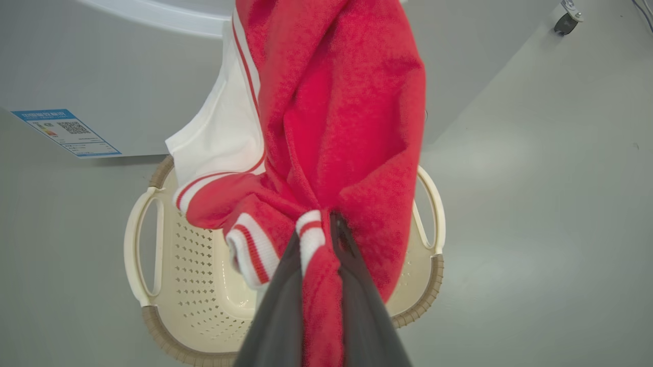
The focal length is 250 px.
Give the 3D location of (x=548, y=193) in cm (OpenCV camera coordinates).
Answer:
(43.1, 2.7, 47.0)

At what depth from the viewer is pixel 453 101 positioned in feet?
1.154

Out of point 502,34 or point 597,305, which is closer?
point 502,34

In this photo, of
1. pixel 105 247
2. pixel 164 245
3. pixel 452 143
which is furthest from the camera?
pixel 452 143

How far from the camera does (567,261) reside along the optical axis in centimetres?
41.2

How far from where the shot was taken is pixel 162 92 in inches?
10.38

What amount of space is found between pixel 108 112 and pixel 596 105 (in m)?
1.016

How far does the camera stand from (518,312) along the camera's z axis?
1.200 feet

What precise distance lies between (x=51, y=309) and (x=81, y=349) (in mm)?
70

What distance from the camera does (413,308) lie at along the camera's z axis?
8.71 inches

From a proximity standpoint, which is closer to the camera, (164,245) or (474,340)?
(164,245)

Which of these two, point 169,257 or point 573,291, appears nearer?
point 169,257

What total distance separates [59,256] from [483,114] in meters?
0.782

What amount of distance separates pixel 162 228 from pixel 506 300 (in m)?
0.475

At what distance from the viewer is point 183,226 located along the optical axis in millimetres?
287

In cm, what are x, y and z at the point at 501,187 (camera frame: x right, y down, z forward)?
(32.8, 1.5, 46.1)

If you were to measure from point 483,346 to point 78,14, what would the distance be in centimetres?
57.3

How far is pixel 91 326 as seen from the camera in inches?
11.77

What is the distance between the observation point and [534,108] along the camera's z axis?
1.881 feet

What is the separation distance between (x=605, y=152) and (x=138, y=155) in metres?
0.958

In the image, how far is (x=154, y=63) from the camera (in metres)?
0.230

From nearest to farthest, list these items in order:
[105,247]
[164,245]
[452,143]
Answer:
1. [164,245]
2. [105,247]
3. [452,143]

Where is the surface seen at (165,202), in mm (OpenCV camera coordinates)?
(-166, 24, 256)
